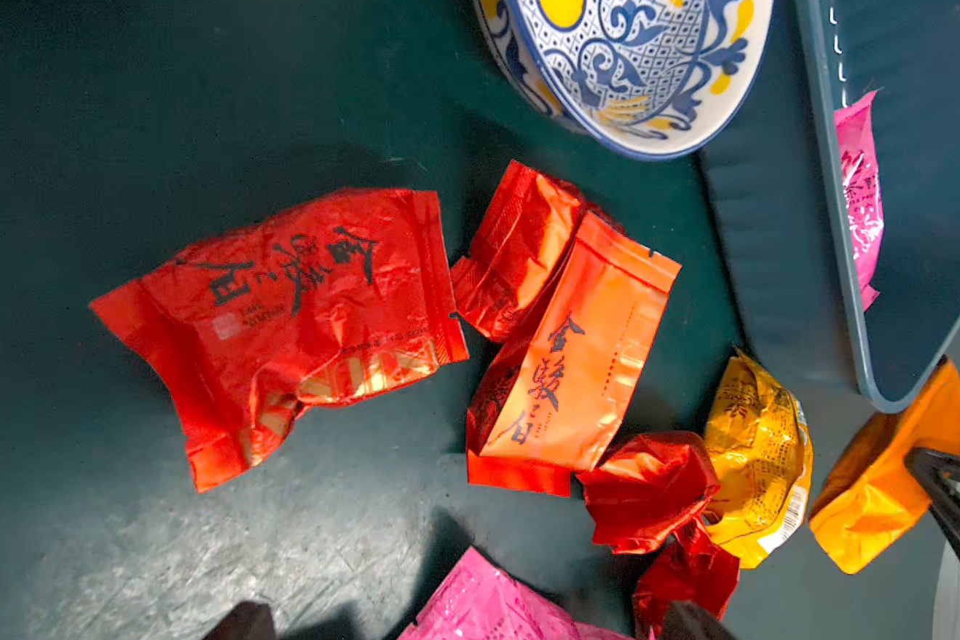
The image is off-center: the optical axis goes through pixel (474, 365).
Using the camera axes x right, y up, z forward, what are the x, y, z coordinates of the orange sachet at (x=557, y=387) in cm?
(3.0, -0.9, 17.4)
